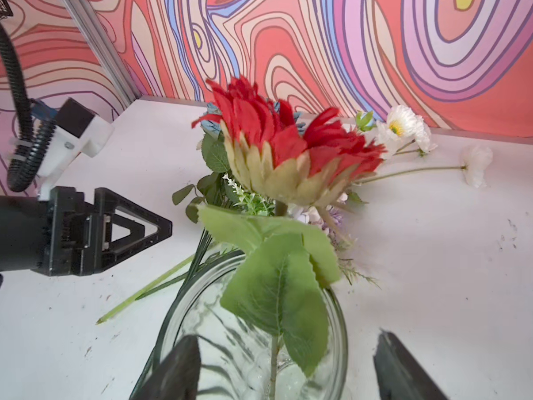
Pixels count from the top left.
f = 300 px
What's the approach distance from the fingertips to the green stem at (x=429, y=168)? 364 mm.
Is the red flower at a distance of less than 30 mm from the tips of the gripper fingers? No.
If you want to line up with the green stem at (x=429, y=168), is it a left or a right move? Right.
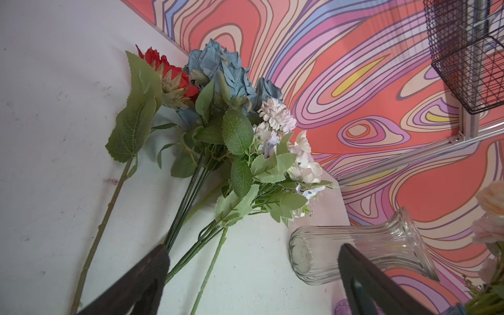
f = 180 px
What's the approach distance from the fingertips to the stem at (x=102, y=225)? 68 mm.
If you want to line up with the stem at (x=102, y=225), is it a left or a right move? Left.
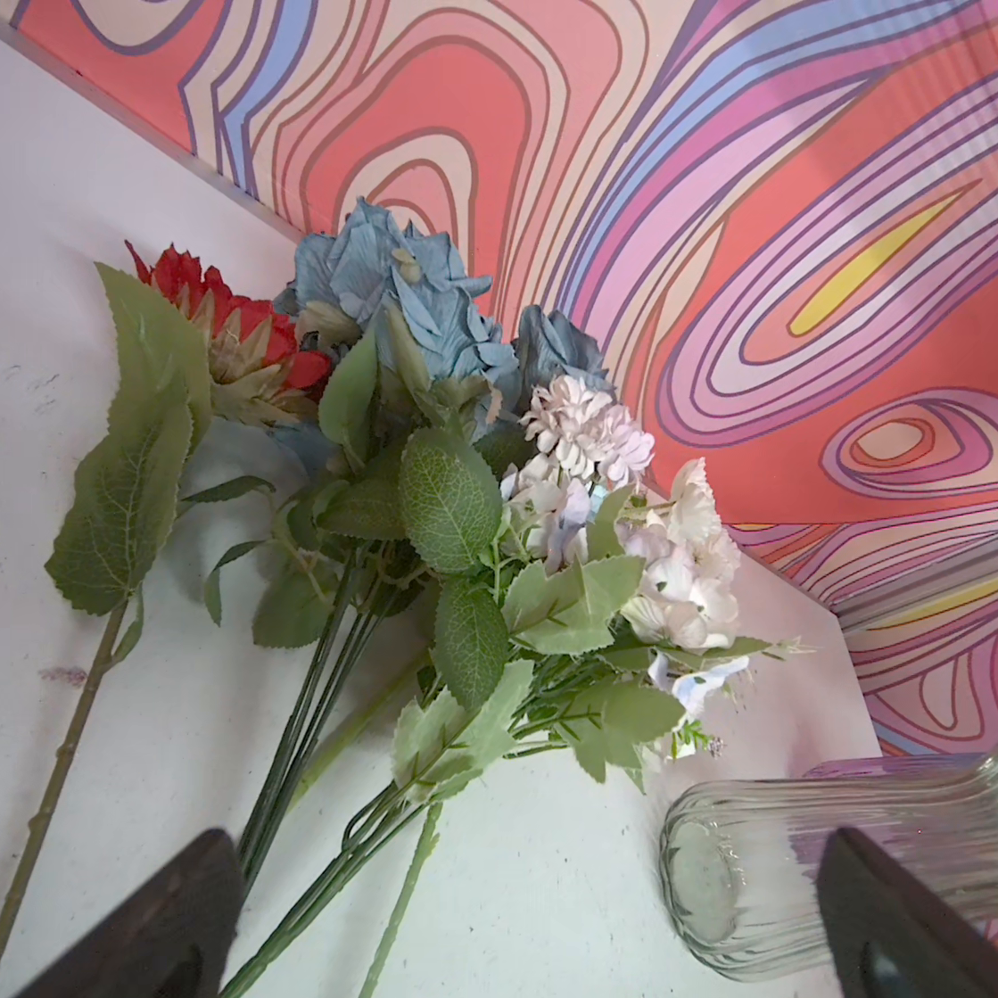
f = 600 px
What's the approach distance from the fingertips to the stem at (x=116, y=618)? 127 mm.
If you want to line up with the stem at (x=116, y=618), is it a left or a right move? Left.
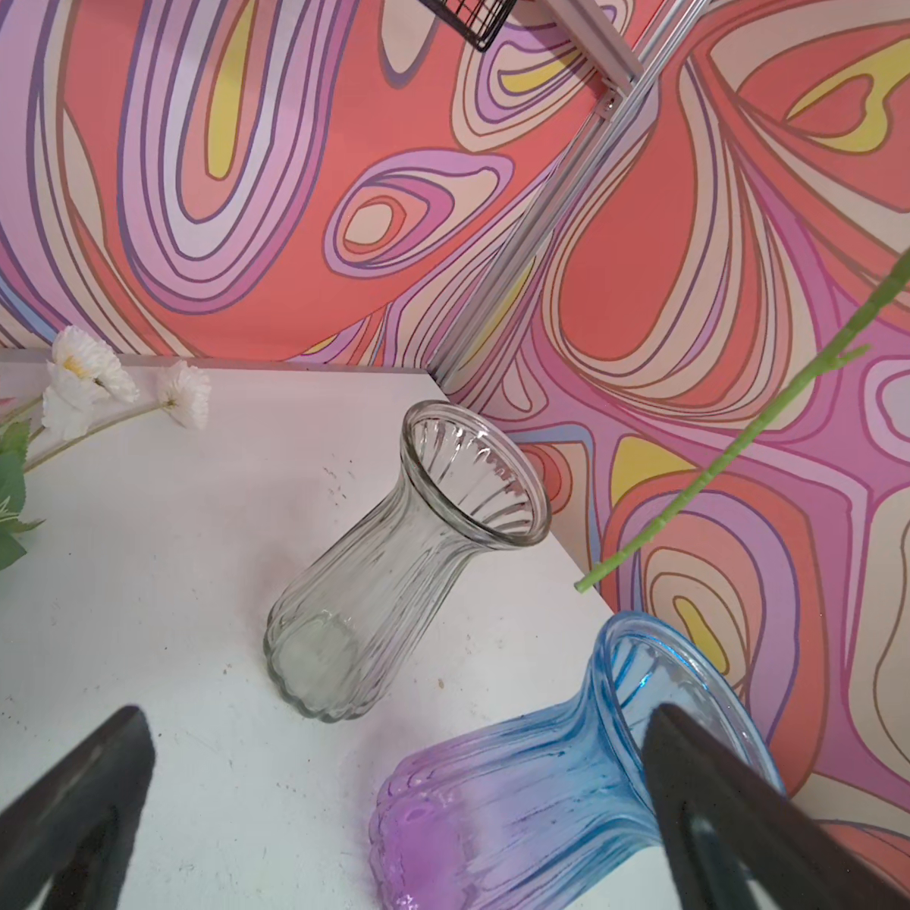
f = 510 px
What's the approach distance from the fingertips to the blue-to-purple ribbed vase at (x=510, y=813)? 87 mm.
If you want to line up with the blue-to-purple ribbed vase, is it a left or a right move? Right.
